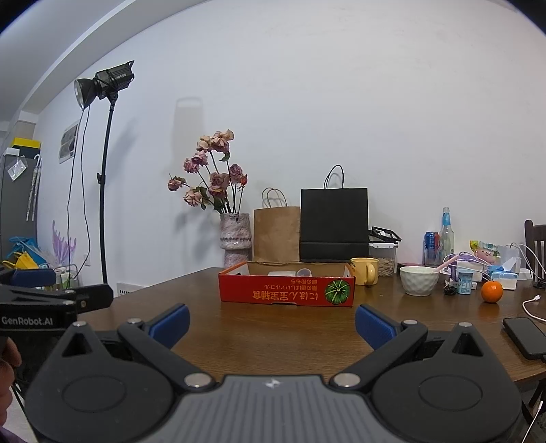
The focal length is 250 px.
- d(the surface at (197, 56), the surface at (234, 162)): 78.2 centimetres
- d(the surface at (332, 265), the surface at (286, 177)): 46.6 centimetres
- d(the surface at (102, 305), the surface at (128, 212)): 142.2 centimetres
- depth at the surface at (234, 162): 111.4 centimetres
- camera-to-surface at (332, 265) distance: 77.4 centimetres
